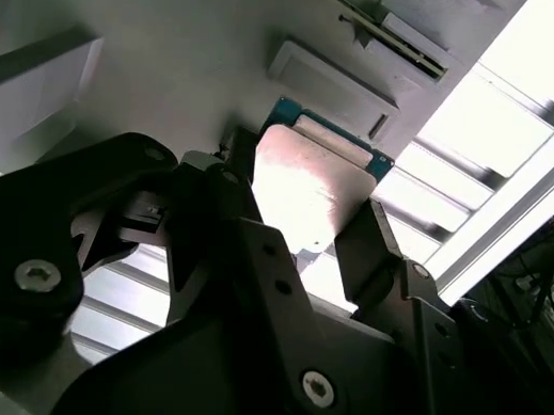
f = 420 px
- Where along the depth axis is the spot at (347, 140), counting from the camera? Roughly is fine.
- Estimated at 0.14 m.
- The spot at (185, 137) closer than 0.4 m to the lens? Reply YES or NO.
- YES.
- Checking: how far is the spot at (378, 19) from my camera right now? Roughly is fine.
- Approximately 0.16 m.
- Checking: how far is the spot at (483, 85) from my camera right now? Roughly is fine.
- 0.19 m.
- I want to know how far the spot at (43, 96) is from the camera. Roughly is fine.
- I'd estimate 0.16 m.
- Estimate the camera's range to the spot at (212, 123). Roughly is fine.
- Somewhere near 0.20 m.
